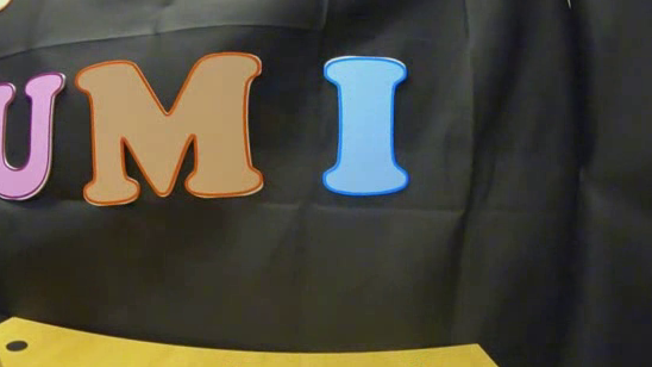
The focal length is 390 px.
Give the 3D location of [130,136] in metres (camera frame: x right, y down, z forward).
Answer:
(-0.356, -0.110, 0.655)

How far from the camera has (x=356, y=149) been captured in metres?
0.685

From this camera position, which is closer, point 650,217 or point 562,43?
point 650,217

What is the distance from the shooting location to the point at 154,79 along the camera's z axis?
0.662m

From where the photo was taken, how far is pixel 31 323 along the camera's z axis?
2.143 feet

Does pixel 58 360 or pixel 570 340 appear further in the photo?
pixel 570 340

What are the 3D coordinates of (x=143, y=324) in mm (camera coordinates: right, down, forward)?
(-360, 299, 658)

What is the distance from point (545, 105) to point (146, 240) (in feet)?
2.731

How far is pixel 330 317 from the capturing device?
26.63 inches

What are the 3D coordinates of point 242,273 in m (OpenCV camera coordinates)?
(-0.149, 0.177, 0.668)

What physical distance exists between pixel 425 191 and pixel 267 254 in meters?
0.309

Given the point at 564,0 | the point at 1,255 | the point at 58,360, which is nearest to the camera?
the point at 58,360

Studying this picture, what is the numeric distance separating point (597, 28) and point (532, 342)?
83.5cm

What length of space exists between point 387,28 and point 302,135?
29.5 cm

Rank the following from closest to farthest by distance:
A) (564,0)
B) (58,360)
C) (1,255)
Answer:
(58,360) → (1,255) → (564,0)

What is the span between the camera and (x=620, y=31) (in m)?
0.641

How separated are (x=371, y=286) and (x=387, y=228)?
0.405 ft

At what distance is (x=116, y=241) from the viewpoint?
653mm

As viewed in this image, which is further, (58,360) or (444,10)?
(444,10)

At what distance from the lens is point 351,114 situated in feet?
2.256

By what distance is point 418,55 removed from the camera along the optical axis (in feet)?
2.312

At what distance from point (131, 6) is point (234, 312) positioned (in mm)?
748

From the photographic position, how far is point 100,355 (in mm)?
569
